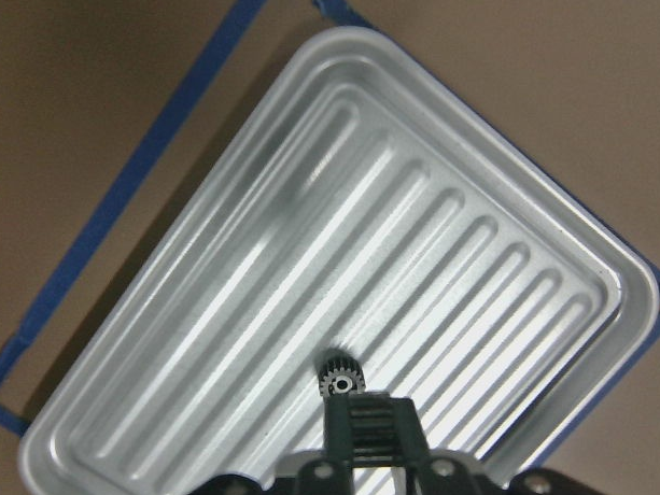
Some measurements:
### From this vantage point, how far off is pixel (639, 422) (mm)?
248 mm

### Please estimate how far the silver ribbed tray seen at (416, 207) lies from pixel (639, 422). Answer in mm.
160 mm

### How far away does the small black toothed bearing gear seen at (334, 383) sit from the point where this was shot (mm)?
227 mm

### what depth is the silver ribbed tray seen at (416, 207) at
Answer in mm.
221 mm

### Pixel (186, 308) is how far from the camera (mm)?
226 mm

